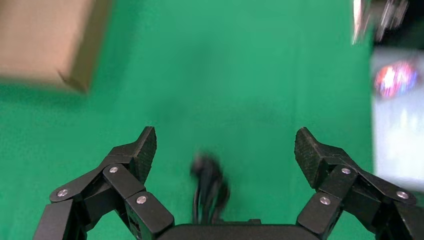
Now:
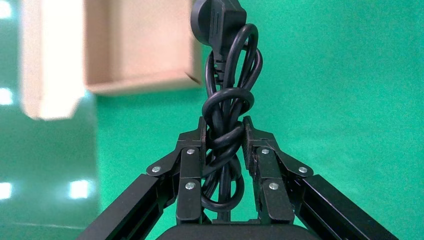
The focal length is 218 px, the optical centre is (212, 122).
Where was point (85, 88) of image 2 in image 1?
out of view
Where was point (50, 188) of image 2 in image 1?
out of view
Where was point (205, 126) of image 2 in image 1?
on the gripper
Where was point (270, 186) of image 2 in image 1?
on the gripper
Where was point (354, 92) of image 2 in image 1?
[241, 122]
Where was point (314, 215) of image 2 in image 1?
on the gripper
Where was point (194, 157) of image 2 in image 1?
on the gripper
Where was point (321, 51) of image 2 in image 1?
[219, 75]
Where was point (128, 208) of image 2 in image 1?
on the gripper
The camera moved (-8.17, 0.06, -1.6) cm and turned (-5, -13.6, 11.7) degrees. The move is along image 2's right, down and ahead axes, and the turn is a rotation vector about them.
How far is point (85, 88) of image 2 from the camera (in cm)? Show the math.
Same point in image 1: out of view, so can't triangulate
Depth by eye ≈ 34.6 cm
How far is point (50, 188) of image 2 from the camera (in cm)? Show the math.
Same point in image 1: out of view, so can't triangulate
Depth by eye ≈ 56.4 cm
